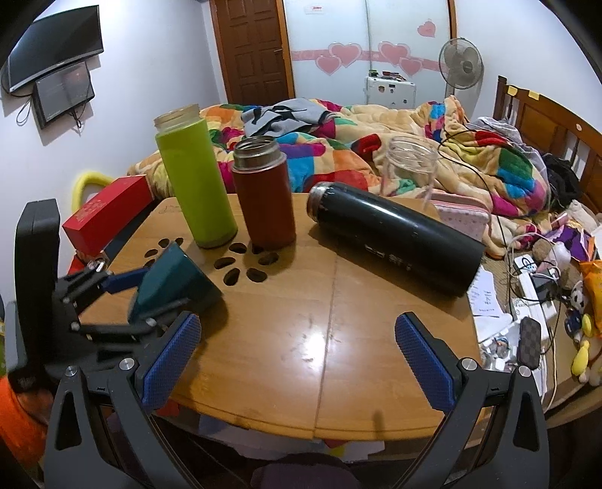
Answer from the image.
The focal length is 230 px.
### Which is closest to the camera between the surface at [457, 93] and the surface at [271, 77]?
surface at [457, 93]

### How far from the surface at [383, 126] is the surface at [271, 77]? [centimeters]
208.0

### How far does the surface at [453, 176] lie from the point of view of this shot? [centimeters]
50.2

### Tell me how far into the scene the surface at [203, 185] sits, measured from the camera. [centimeters]
23.5

### Distance of the surface at [383, 126] from the lens? [centimeters]
75.0

### Estimate the distance from the camera to the surface at [416, 354]. [centimeters]
8.6

### Depth of the surface at [259, 66] from the viewer? [centimeters]
199.8

